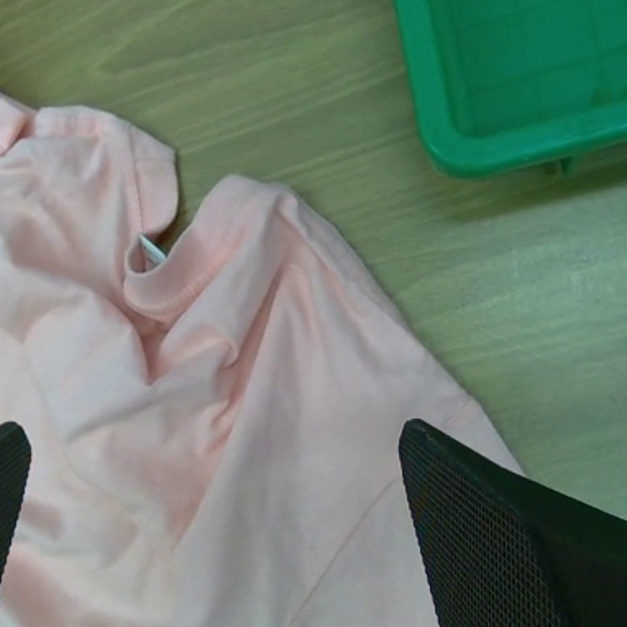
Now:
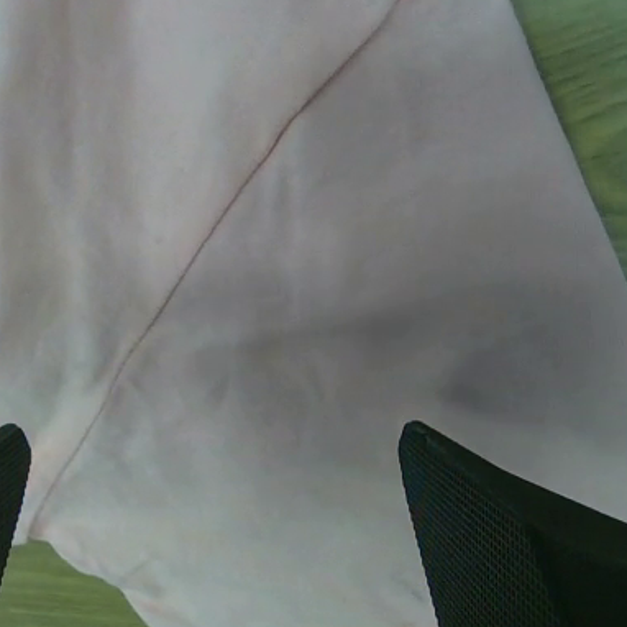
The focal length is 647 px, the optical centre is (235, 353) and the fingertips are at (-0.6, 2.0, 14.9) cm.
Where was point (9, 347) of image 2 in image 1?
[216, 623]
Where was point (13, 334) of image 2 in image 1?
[221, 613]
